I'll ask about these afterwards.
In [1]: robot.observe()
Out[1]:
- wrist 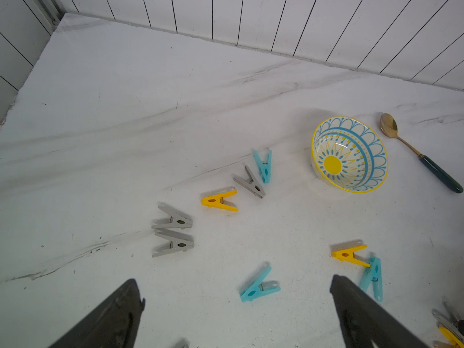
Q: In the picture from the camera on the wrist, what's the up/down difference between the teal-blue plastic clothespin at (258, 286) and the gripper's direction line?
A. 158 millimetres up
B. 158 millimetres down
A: B
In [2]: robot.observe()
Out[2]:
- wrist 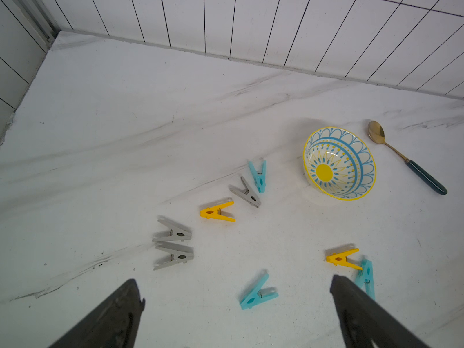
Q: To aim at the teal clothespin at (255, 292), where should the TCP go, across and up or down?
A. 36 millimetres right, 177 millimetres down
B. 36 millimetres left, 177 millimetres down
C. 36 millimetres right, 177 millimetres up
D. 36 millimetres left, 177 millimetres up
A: A
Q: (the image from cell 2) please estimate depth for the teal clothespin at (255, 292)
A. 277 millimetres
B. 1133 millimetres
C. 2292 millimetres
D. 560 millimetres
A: A
